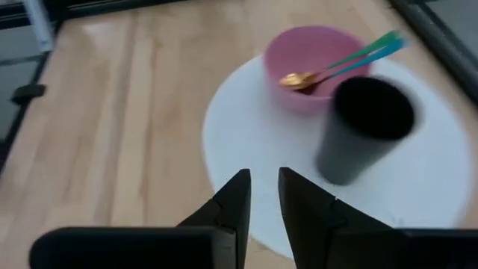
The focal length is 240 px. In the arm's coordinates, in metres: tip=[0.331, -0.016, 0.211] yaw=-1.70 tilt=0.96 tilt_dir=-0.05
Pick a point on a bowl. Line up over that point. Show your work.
Bowl: pixel (309, 47)
Going straight down, the gripper lands at: (268, 250)
Error right in the picture ≈ 0.082 m
Error up in the picture ≈ 0.290 m
Picture right, in the arm's axes = (cos(yaw), sin(yaw)) = (cos(-1.70), sin(-1.70)) = (-0.129, -0.992)
Picture up, in the arm's axes = (-sin(yaw), cos(yaw)) = (0.992, -0.129)
Move = error right · picture right + error up · picture up = 0.082 · (-0.129, -0.992) + 0.290 · (0.992, -0.129) = (0.277, -0.119) m
Target = tip + move = (0.331, -0.016) + (0.277, -0.119) = (0.608, -0.135) m
Distance to move = √(0.277² + (-0.119)²) = 0.301 m
Lined up before moving (within 0.02 m)? 0.301 ≥ 0.02, so no
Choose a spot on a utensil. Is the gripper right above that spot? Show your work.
Utensil: pixel (296, 81)
Going straight down, the gripper lands at: (268, 250)
Error right in the picture ≈ 0.057 m
Error up in the picture ≈ 0.242 m
Picture right, in the arm's axes = (cos(yaw), sin(yaw)) = (cos(-1.70), sin(-1.70)) = (-0.129, -0.992)
Picture up, in the arm's axes = (-sin(yaw), cos(yaw)) = (0.992, -0.129)
Move = error right · picture right + error up · picture up = 0.057 · (-0.129, -0.992) + 0.242 · (0.992, -0.129) = (0.233, -0.088) m
Target = tip + move = (0.331, -0.016) + (0.233, -0.088) = (0.564, -0.104) m
Distance to move = √(0.233² + (-0.088)²) = 0.249 m
Lined up (within 0.02 m)? 0.249 ≥ 0.02, so no
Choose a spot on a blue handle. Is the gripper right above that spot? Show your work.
Blue handle: pixel (397, 45)
Going straight down, the gripper lands at: (268, 250)
Error right in the picture ≈ 0.169 m
Error up in the picture ≈ 0.208 m
Picture right, in the arm's axes = (cos(yaw), sin(yaw)) = (cos(-1.70), sin(-1.70)) = (-0.129, -0.992)
Picture up, in the arm's axes = (-sin(yaw), cos(yaw)) = (0.992, -0.129)
Move = error right · picture right + error up · picture up = 0.169 · (-0.129, -0.992) + 0.208 · (0.992, -0.129) = (0.185, -0.194) m
Target = tip + move = (0.331, -0.016) + (0.185, -0.194) = (0.516, -0.210) m
Distance to move = √(0.185² + (-0.194)²) = 0.268 m
Lined up (within 0.02 m)? 0.268 ≥ 0.02, so no
